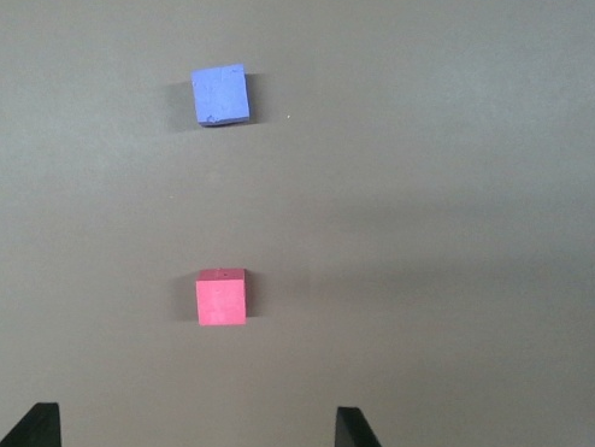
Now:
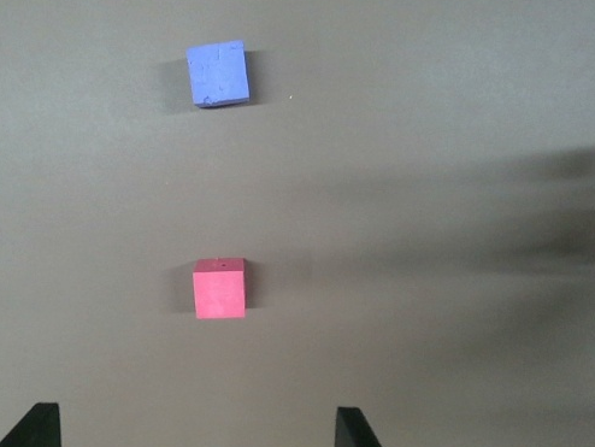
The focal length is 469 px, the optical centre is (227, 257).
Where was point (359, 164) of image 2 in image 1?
[353, 179]
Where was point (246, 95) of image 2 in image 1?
[246, 115]
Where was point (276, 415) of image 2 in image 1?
[276, 421]
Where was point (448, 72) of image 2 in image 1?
[436, 94]
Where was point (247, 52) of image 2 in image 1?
[247, 75]
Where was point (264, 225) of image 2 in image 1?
[264, 237]
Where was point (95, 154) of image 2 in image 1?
[104, 170]
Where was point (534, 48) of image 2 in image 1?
[515, 72]
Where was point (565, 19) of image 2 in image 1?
[542, 46]
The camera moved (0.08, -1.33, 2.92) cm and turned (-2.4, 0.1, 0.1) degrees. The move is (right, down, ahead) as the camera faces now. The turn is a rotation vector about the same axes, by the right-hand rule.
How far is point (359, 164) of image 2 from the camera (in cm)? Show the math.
Same point in image 1: (353, 179)
Lens distortion: small
Without the rotation = (353, 179) rotated by (2.4, -0.1, -0.1) degrees = (353, 158)
Disparity in x = 353 - 359 = -6 px, too small to triangulate
Estimated depth ~ 57.6 cm
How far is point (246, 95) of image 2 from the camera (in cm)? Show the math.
Same point in image 1: (246, 115)
Lens distortion: small
Without the rotation = (246, 115) rotated by (2.4, -0.1, -0.1) degrees = (245, 93)
Disparity in y = 93 - 95 = -2 px, too small to triangulate
Estimated depth ~ 50.5 cm
